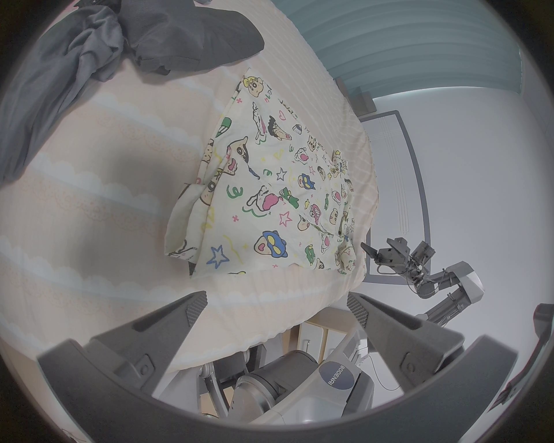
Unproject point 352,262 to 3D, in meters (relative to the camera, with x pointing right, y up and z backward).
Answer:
(0.265, -0.141, -0.481)

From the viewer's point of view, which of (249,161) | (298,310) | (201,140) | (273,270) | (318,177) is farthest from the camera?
(318,177)

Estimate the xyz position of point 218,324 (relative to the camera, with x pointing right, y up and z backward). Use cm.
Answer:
(-6.9, -12.2, -14.9)

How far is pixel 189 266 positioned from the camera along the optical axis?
12.6 centimetres

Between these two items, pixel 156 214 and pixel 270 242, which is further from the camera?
pixel 270 242

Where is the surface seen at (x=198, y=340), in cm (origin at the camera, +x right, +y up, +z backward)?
(-8.7, -13.3, -12.9)

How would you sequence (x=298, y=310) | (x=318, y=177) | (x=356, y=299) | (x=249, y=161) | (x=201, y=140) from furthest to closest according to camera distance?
1. (x=318, y=177)
2. (x=298, y=310)
3. (x=249, y=161)
4. (x=201, y=140)
5. (x=356, y=299)

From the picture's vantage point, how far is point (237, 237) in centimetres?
16.5

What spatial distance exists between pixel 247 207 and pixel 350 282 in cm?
60.1

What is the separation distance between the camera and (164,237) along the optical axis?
0.386ft

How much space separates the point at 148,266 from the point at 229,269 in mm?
81

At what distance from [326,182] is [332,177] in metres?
0.068

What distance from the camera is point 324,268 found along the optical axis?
35.3 cm

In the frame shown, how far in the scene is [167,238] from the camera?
0.374ft

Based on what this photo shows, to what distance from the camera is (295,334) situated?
0.909m

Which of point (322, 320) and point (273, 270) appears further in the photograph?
point (322, 320)

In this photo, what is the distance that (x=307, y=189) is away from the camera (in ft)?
1.061

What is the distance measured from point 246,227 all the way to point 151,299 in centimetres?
12.4

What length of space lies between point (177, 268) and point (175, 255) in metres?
0.024

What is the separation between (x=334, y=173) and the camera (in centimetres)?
47.0

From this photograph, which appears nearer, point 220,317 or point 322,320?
point 220,317

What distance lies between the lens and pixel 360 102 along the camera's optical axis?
1.171 metres

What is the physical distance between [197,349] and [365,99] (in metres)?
2.037
